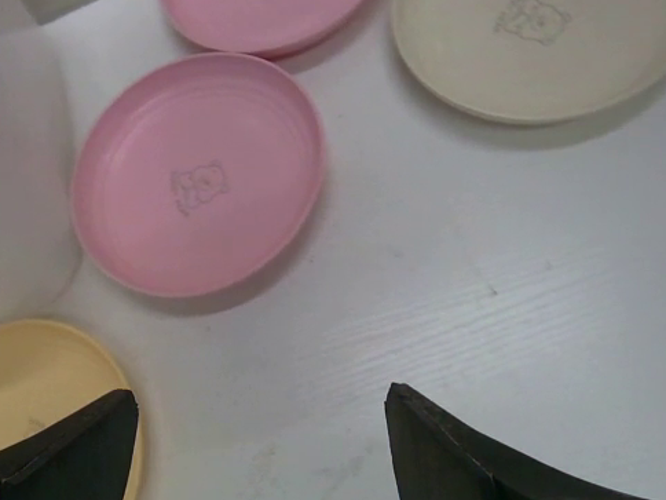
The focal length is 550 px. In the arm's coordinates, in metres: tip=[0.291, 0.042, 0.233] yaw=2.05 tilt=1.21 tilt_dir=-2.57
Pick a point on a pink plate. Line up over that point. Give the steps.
Pink plate: pixel (201, 168)
Spot straight below the gripper: (356, 459)
Gap right in the picture: about -0.106 m
Gap up in the picture: about 0.222 m
Picture right, in the arm's axes = (cos(yaw), sin(yaw)) = (cos(2.05), sin(2.05)) = (-0.461, 0.887)
Picture up, in the arm's axes = (-sin(yaw), cos(yaw)) = (-0.887, -0.461)
Move = gap right * picture right + gap up * picture up = -0.106 * (-0.461, 0.887) + 0.222 * (-0.887, -0.461) = (-0.148, -0.196) m
Target = tip + move = (0.291, 0.042) + (-0.148, -0.196) = (0.143, -0.154) m
Distance to move = sqrt((-0.148)^2 + (-0.196)^2) = 0.246 m
Lined up before moving (within 0.02 m)? 0.246 >= 0.02, so no
